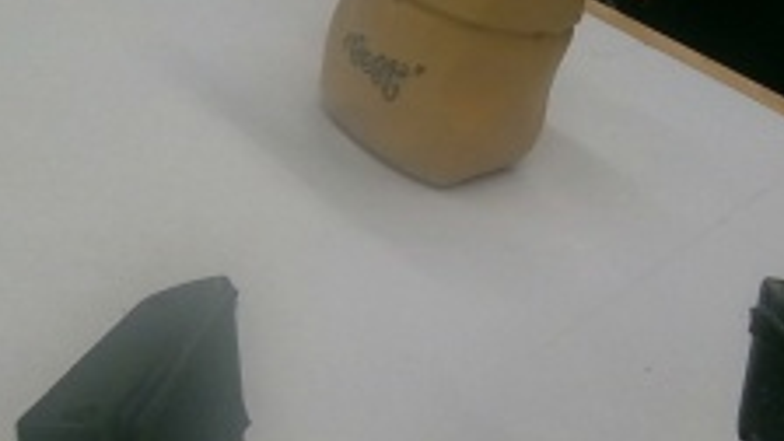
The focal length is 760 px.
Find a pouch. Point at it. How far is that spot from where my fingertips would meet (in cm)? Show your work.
Where the fingertips would meet: at (492, 362), depth ≈ 11.2 cm
Pouch: at (449, 40), depth ≈ 23.3 cm
Ahead = object depth - fingertip depth = 23.3 - 11.2 = 12.1 cm
Right of the fingertips ≈ -0.3 cm
Down from the fingertips ≈ -9.0 cm
Distance = √(ahead² + right² + down²) = √(12.1² + (-0.3)² + (-9.0)²) = 15.1 cm
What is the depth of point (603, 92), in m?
0.37
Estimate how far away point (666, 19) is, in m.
1.78
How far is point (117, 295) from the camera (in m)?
0.19
